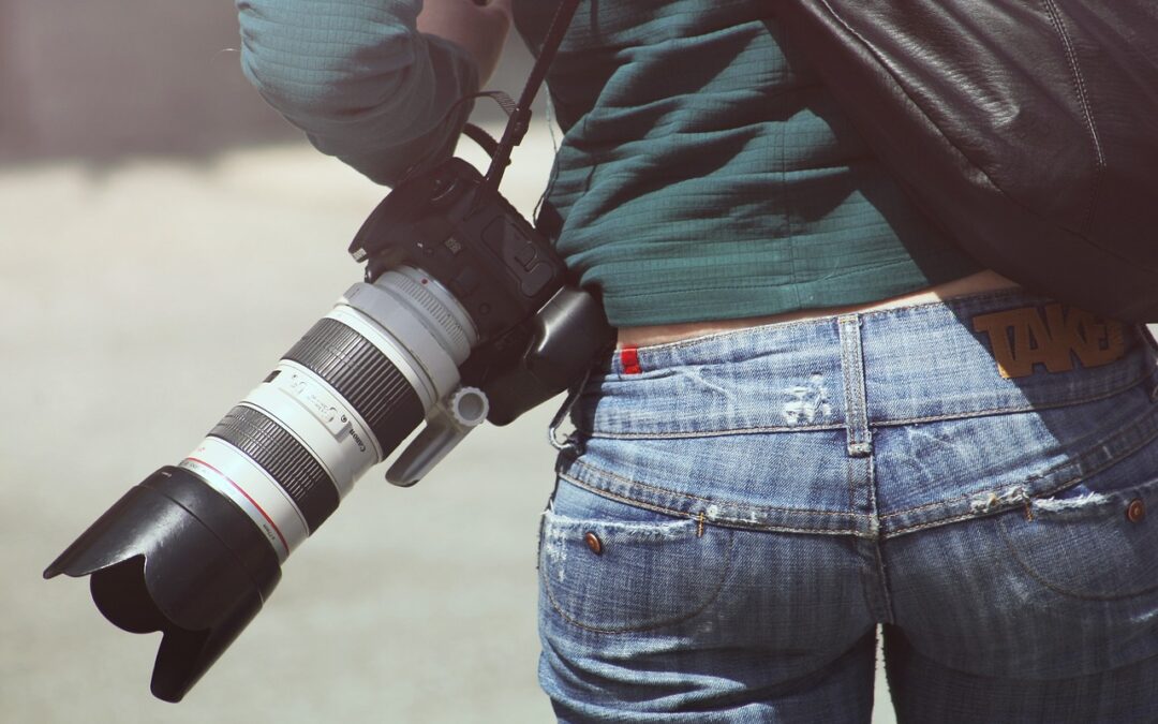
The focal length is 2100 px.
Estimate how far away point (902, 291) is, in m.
1.165
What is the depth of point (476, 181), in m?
1.307
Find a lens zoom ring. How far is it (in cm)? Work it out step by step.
Location: (361, 379)
Edges: (309, 330), (413, 429)
Size in pixels = sqrt((413 - 309)^2 + (429 - 330)^2) = 144 px
Physical size ≈ 8.7 cm
Depth = focal length * physical size / size in pixels = 2100 * 8.7 / 144 = 126.9 cm
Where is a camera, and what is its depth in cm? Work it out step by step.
Location: (345, 413)
Edges: (114, 621), (545, 236)
Size in pixels = sqrt((545 - 114)^2 + (621 - 236)^2) = 578 px
Physical size ≈ 35.1 cm
Depth = focal length * physical size / size in pixels = 2100 * 35.1 / 578 = 127.5 cm
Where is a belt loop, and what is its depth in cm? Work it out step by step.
Location: (855, 388)
Edges: (849, 314), (860, 457)
Size in pixels = sqrt((860 - 849)^2 + (457 - 314)^2) = 143 px
Physical size ≈ 7.8 cm
Depth = focal length * physical size / size in pixels = 2100 * 7.8 / 143 = 114.5 cm
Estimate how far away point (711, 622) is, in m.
1.175
